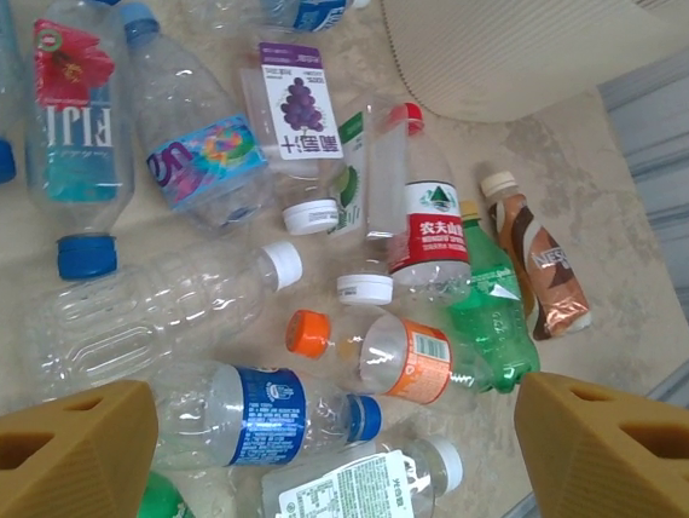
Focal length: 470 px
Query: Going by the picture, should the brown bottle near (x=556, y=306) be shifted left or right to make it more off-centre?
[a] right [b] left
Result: a
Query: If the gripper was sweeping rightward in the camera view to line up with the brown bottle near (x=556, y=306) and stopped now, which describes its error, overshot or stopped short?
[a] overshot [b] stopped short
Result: b
